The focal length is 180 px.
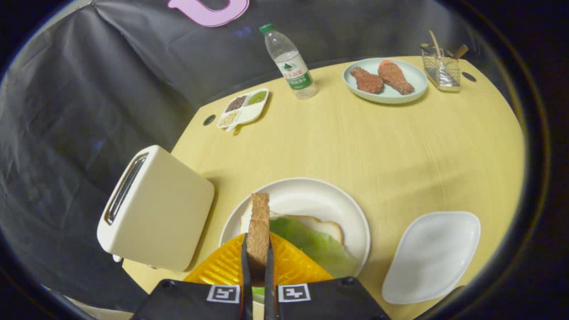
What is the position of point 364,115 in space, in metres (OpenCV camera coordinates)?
(0.163, -0.101, 0.338)

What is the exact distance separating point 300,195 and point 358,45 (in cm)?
60.4

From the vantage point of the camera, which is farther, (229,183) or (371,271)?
(229,183)

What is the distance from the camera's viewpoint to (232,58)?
60.2 centimetres

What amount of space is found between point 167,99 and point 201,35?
41.1 cm

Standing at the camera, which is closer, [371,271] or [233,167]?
[371,271]

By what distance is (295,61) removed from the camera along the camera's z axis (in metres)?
0.362

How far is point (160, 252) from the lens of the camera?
21.1 centimetres

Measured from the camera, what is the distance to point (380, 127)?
30.7 centimetres

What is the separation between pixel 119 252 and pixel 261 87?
2.141 feet

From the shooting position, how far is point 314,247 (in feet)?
0.629

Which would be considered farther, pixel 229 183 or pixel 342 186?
pixel 229 183

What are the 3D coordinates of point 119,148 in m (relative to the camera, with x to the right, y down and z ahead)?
(-0.718, -0.066, 0.574)

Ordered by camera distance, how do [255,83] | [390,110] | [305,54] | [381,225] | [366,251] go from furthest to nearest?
1. [255,83]
2. [305,54]
3. [390,110]
4. [381,225]
5. [366,251]

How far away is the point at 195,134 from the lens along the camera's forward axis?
584 millimetres

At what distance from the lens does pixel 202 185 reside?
1.051 feet

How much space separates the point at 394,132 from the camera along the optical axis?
0.288 metres

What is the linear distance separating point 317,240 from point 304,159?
0.567 ft

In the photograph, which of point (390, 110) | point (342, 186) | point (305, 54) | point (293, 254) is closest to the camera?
point (293, 254)

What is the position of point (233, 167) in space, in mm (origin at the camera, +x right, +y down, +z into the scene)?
(-111, 17, 392)

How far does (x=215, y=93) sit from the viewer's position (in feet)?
2.520

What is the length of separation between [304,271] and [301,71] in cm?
42.9

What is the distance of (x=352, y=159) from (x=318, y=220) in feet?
0.429
